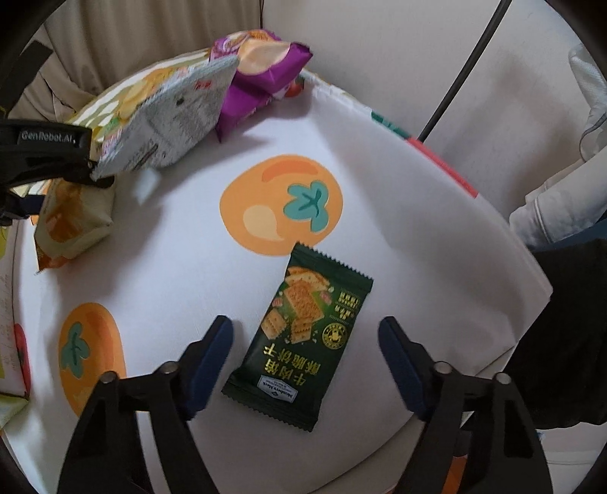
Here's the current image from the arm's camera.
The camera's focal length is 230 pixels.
Operator: Kindly provide the distance between the green cracker packet at (x=300, y=334) and the persimmon-print cloth at (x=182, y=243).
A. 5.6 centimeters
B. 9.5 centimeters
C. 1.9 centimeters
D. 3.3 centimeters
Robot: B
Operator: Now determine: the green cracker packet at (x=300, y=334) or the persimmon-print cloth at (x=182, y=243), which is farther from the camera?
A. the green cracker packet
B. the persimmon-print cloth
Robot: B
Operator: Compared with point (x=237, y=352), is point (x=406, y=92) closer to the camera?
A. Yes
B. No
Robot: B
